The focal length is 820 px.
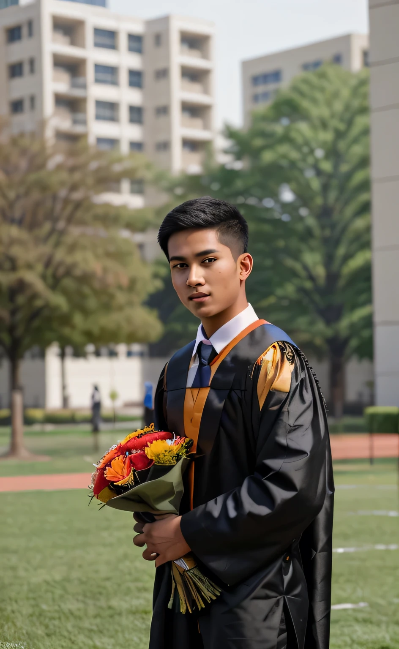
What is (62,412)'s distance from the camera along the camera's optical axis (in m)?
40.2

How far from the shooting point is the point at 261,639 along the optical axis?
251 cm

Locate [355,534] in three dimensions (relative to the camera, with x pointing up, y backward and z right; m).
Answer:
(-2.53, -9.88, 1.88)

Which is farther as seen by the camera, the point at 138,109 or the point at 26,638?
the point at 138,109

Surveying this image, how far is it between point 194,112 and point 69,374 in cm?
2498

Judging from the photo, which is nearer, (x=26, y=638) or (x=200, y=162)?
(x=26, y=638)

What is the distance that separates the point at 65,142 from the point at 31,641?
77.2 feet

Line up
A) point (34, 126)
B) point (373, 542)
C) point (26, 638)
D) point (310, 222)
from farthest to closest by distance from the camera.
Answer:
1. point (34, 126)
2. point (310, 222)
3. point (373, 542)
4. point (26, 638)

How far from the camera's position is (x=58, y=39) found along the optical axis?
56406 millimetres

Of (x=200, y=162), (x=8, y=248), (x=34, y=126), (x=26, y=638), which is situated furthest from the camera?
(x=200, y=162)

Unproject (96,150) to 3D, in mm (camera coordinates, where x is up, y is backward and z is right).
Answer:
(5824, -27531, -3447)

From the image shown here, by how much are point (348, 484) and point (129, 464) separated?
12.8 m

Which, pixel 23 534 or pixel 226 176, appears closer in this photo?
pixel 23 534

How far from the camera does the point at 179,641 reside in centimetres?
268

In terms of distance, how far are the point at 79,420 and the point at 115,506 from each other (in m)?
37.5

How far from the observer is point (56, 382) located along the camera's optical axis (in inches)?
1996

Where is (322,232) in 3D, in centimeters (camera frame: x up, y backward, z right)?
(417, -3712, 556)

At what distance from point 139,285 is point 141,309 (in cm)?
115

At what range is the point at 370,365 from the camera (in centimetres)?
5106

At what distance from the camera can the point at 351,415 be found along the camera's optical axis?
46469 millimetres

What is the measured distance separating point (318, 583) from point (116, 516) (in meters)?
9.31

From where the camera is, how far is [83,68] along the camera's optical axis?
5778 centimetres

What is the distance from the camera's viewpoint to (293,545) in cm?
267
